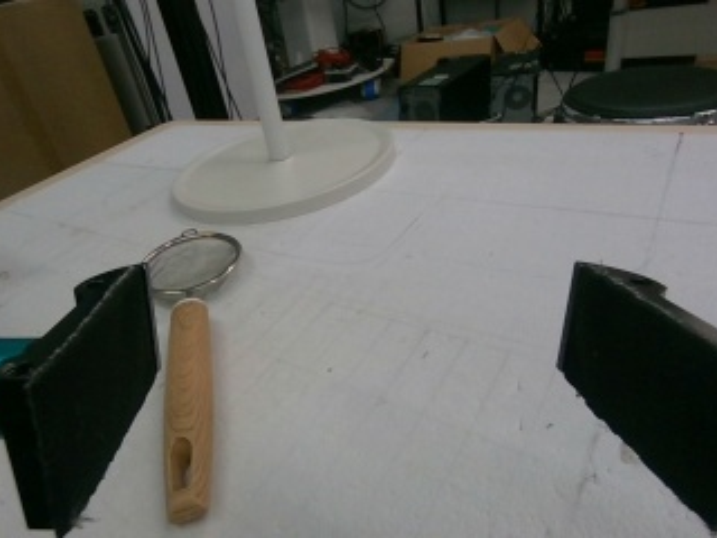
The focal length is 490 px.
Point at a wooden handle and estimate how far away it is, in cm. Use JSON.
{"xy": [189, 335], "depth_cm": 24.3}
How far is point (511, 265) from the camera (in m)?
0.265
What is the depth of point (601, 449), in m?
0.169
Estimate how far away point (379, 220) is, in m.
0.337
